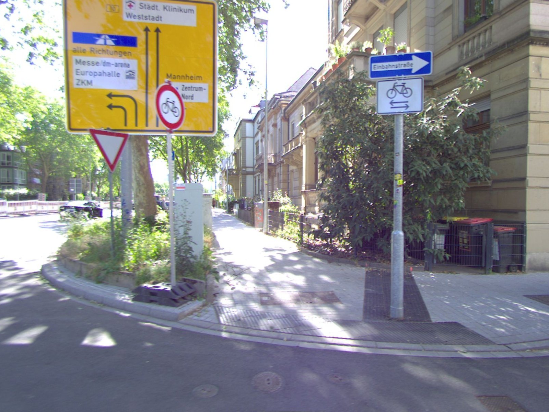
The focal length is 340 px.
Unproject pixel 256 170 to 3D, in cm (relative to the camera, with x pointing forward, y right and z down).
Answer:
(4158, -221, -413)

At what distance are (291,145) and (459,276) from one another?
17733 mm

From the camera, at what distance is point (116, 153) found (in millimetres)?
6609

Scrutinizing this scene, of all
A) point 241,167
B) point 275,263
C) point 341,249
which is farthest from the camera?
point 241,167

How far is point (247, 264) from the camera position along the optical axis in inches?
291

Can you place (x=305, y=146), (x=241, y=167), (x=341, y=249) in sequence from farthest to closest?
(x=241, y=167), (x=305, y=146), (x=341, y=249)

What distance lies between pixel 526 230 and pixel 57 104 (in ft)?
34.4

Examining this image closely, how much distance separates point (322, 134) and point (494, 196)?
4324 millimetres

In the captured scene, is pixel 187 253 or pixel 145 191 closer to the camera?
pixel 187 253

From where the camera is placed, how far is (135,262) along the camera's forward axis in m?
6.01

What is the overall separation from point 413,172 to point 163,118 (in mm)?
4379

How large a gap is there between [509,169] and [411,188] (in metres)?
2.38

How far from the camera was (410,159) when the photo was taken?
6.37m

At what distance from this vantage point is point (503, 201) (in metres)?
7.40

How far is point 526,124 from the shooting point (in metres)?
6.97

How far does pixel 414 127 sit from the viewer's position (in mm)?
6104

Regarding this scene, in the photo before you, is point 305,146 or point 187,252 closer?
point 187,252

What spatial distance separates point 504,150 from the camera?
7.38 meters

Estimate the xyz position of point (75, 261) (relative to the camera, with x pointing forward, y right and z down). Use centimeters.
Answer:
(646, -367, 99)

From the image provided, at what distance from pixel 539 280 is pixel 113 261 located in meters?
7.72

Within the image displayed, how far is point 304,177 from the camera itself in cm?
1458

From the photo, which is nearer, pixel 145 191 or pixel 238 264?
pixel 238 264

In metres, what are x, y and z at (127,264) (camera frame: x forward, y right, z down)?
(5.83, -2.47, 0.95)
